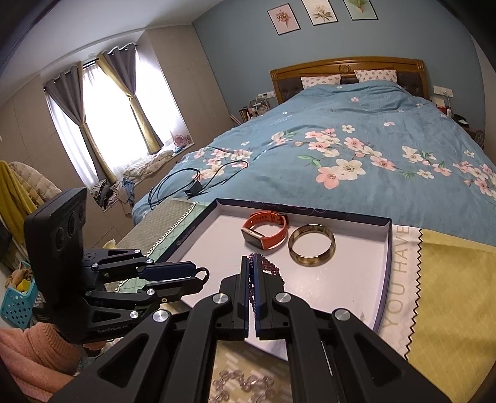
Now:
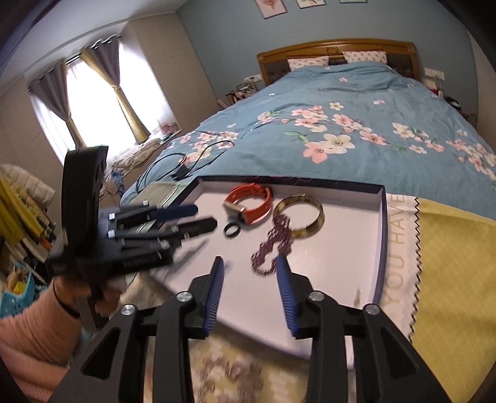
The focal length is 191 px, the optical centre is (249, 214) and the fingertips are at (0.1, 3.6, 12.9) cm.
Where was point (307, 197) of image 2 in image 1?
[320, 227]
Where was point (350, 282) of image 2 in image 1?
[355, 306]
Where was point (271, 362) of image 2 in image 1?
[282, 375]
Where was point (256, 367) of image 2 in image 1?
[269, 379]
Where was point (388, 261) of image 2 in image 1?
[391, 288]
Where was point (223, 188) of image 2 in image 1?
[241, 213]
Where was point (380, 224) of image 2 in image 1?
[385, 255]
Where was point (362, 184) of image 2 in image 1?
[371, 217]
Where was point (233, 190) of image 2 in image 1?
[251, 215]
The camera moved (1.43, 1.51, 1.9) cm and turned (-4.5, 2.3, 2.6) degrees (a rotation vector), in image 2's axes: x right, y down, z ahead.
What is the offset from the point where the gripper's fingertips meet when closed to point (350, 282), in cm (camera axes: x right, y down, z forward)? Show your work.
In image 1: (355, 306)
Lens distortion: too large to triangulate
Depth by eye ≈ 15.0 cm
Right of the camera ≈ 9.4 cm
Down from the camera ≈ 6.3 cm
From the fingertips = (right, down, depth) - fingertips = (9.4, 6.3, 15.0) - (0.1, 3.6, 12.9) = (9.3, 2.7, 2.1) cm
Between the fingers? no
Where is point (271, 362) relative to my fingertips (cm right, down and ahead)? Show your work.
In image 1: (282, 375)
Lens distortion: too large to triangulate
Depth by eye ≈ 12.4 cm
Right of the camera ≈ 1.9 cm
Down from the camera ≈ 12.4 cm
From the fingertips = (right, down, depth) - fingertips = (1.9, 12.4, 12.4) - (0.1, 3.6, 12.9) = (1.8, 8.8, -0.5) cm
Between the fingers? no
